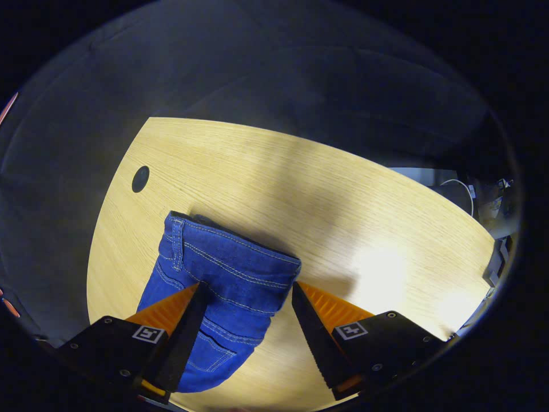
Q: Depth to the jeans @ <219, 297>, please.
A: The depth is 5.4 inches.
